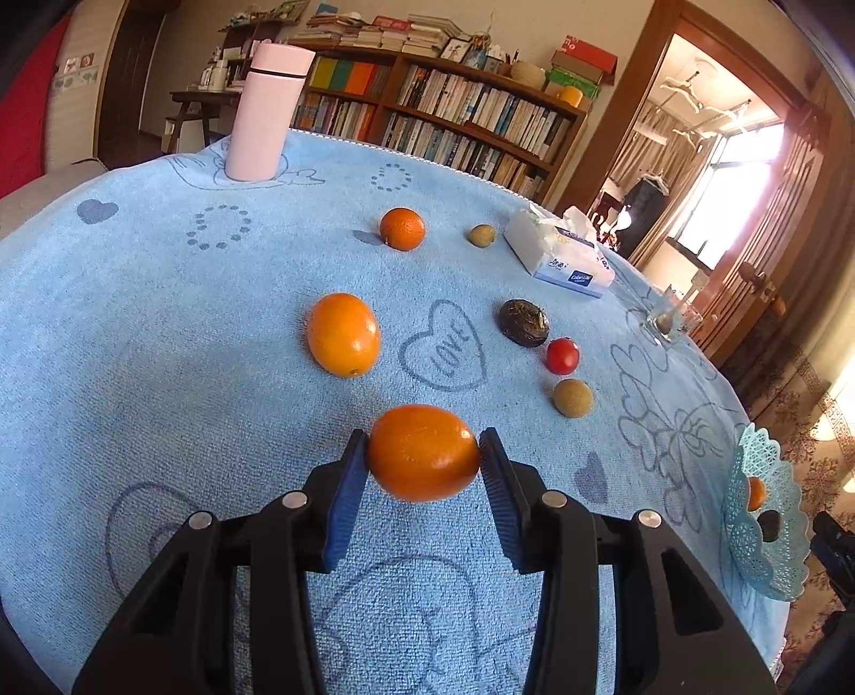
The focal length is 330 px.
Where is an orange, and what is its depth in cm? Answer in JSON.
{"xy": [422, 452], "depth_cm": 10.4}
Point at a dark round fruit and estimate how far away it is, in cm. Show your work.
Position in the image: (523, 322)
Endpoints: (501, 308), (546, 338)
Size in the image = sqrt((546 - 501)^2 + (338 - 308)^2) = 54 px
Real size ≈ 4.1 cm
Distance from the camera = focal length * real size / size in the image = 330 * 4.1 / 54 = 25.1 cm
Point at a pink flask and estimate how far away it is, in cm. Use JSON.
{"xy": [254, 143], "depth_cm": 25.7}
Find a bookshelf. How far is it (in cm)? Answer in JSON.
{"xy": [375, 114], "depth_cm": 120.6}
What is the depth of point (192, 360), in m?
0.128
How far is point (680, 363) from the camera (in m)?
0.356
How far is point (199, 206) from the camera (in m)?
0.200
